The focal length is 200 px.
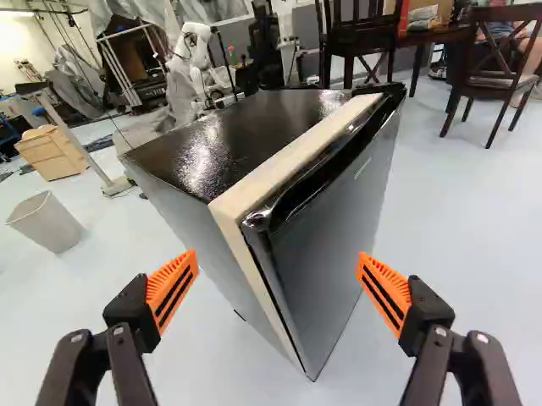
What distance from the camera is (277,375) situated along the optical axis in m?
0.743

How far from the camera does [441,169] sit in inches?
57.11

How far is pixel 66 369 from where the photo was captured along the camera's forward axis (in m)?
0.083

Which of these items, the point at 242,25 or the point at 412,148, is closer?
the point at 412,148

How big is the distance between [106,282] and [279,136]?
149.1 centimetres

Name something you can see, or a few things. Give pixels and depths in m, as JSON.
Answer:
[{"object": "door", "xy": [339, 227], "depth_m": 0.354}, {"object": "mini fridge", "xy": [234, 139], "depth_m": 0.365}]

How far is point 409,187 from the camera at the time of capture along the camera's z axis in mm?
1370

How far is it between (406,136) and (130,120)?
533.6 cm

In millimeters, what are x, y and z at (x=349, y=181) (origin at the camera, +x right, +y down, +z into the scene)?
(109, -46, 314)

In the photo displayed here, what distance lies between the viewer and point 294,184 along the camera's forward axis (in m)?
0.239

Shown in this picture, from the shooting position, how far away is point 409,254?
100.5 centimetres

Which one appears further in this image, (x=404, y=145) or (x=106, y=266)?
(x=404, y=145)

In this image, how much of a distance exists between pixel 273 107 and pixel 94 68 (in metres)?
7.995

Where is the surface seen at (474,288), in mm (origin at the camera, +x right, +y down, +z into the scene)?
(824, 326, 836)

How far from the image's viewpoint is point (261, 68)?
236.3 centimetres

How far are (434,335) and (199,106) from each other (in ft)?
8.556

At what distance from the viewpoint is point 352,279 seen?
0.625m
